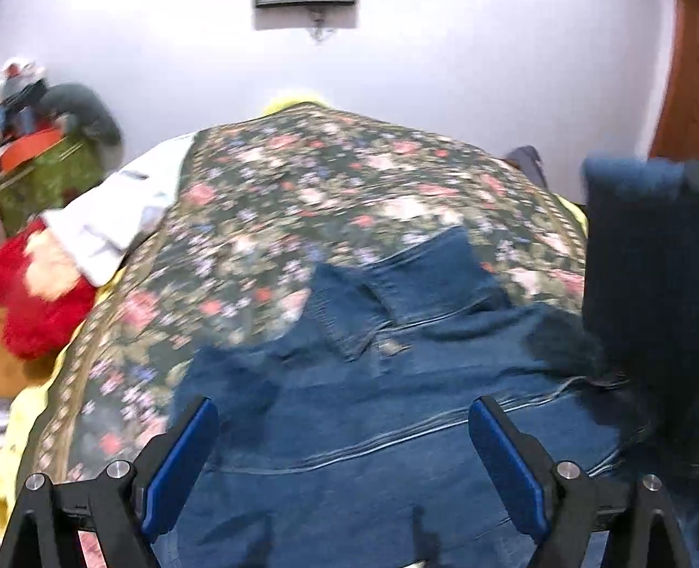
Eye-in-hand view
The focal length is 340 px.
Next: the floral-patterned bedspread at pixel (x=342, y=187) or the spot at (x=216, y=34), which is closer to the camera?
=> the floral-patterned bedspread at pixel (x=342, y=187)
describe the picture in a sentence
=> Two black and blue grippers are over a blue denim garment lying on a dark floral cloth, with a red fluffy item and a white cloth off to the left and a pale wall behind.
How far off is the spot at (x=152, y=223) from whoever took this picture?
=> about 0.509 metres
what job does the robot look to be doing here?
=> Folding or spreading out clothing
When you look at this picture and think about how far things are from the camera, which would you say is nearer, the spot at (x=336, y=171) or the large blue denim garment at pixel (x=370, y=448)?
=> the large blue denim garment at pixel (x=370, y=448)
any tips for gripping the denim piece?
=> Pinch it by an edge or seam and lift slowly so it doesn't bunch up.
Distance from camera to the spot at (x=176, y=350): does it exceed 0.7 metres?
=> no
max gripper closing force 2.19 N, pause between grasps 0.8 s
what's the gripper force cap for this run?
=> 2.19 N
